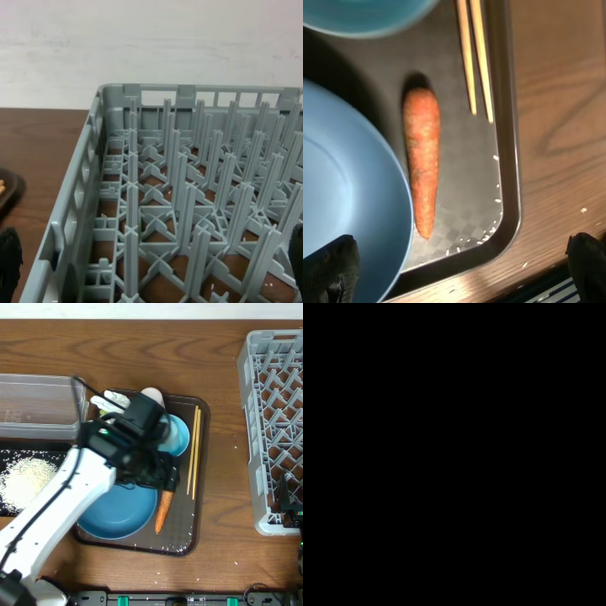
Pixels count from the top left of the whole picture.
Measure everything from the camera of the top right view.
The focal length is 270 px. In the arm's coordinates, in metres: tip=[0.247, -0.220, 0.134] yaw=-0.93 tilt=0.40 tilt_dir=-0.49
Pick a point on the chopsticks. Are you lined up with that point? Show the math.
Chopsticks: at (481, 52)
Where the gripper would land: (399, 147)
Gap right in the picture: about 0.068 m
Gap up in the picture: about 0.073 m
Picture right, in the arm's axes = (cos(yaw), sin(yaw)) = (cos(-0.93), sin(-0.93)) = (0.598, -0.802)
Picture up, in the arm's axes = (-sin(yaw), cos(yaw)) = (0.802, 0.598)
Move = gap right * picture right + gap up * picture up = 0.068 * (0.598, -0.802) + 0.073 * (0.802, 0.598) = (0.099, -0.011) m
New position = tip + move = (0.247, -0.220) + (0.099, -0.011) = (0.346, -0.231) m
Distance to move = sqrt(0.099^2 + (-0.011)^2) = 0.100 m
Lined up (within 0.02 m)? 0.100 >= 0.02, so no
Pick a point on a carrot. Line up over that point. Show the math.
Carrot: at (421, 160)
Where the gripper would land: (399, 147)
Gap right in the picture: about 0.015 m
Gap up in the picture: about -0.009 m
Picture right, in the arm's axes = (cos(yaw), sin(yaw)) = (cos(-0.93), sin(-0.93)) = (0.598, -0.802)
Picture up, in the arm's axes = (-sin(yaw), cos(yaw)) = (0.802, 0.598)
Move = gap right * picture right + gap up * picture up = 0.015 * (0.598, -0.802) + (-0.009) * (0.802, 0.598) = (0.002, -0.017) m
New position = tip + move = (0.247, -0.220) + (0.002, -0.017) = (0.249, -0.237) m
Distance to move = sqrt(0.002^2 + (-0.017)^2) = 0.017 m
Lined up before the move (within 0.02 m)? 0.017 < 0.02, so yes
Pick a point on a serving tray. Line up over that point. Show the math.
Serving tray: at (472, 202)
Where the gripper would land: (399, 147)
Gap right in the picture: about 0.065 m
Gap up in the picture: about -0.061 m
Picture right, in the arm's axes = (cos(yaw), sin(yaw)) = (cos(-0.93), sin(-0.93)) = (0.598, -0.802)
Picture up, in the arm's axes = (-sin(yaw), cos(yaw)) = (0.802, 0.598)
Move = gap right * picture right + gap up * picture up = 0.065 * (0.598, -0.802) + (-0.061) * (0.802, 0.598) = (-0.010, -0.089) m
New position = tip + move = (0.247, -0.220) + (-0.010, -0.089) = (0.237, -0.309) m
Distance to move = sqrt((-0.010)^2 + (-0.089)^2) = 0.090 m
Lined up before the move (within 0.02 m)? 0.090 >= 0.02, so no
